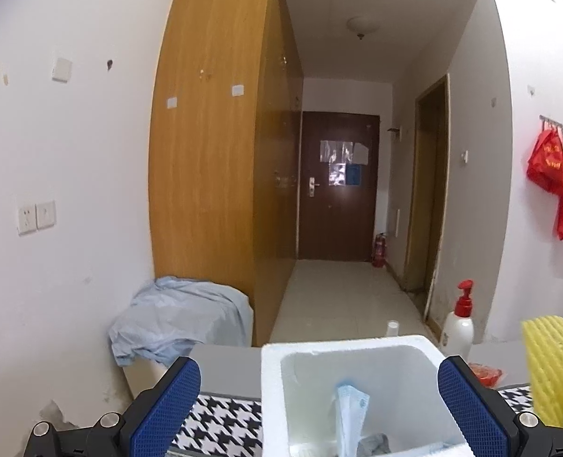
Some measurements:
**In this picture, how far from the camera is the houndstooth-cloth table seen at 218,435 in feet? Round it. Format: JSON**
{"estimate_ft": 1}

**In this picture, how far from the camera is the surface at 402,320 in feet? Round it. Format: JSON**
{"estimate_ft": 7}

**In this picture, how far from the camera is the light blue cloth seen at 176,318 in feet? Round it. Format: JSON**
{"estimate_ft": 4}

